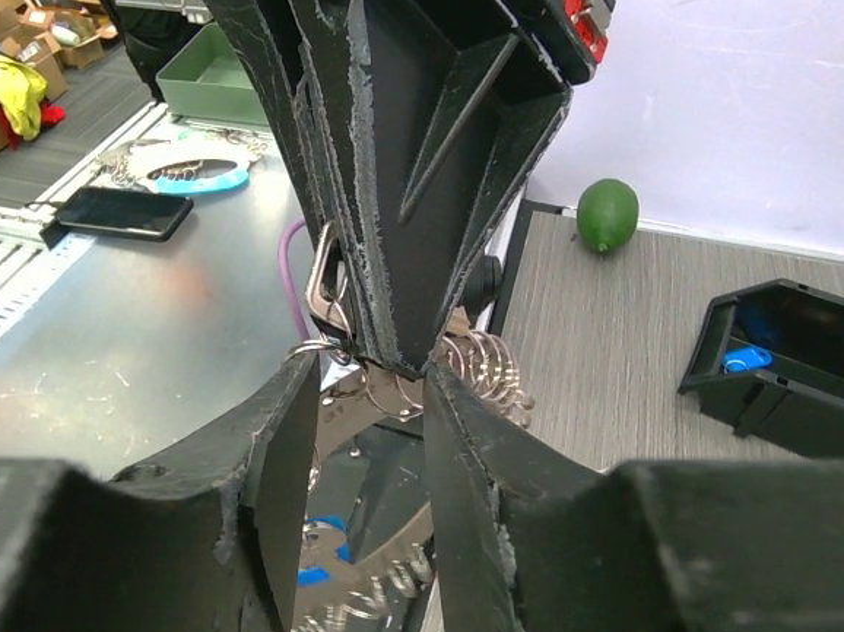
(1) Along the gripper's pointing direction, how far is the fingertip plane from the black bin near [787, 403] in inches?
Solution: 5.1
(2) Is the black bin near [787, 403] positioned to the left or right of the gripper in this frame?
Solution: right
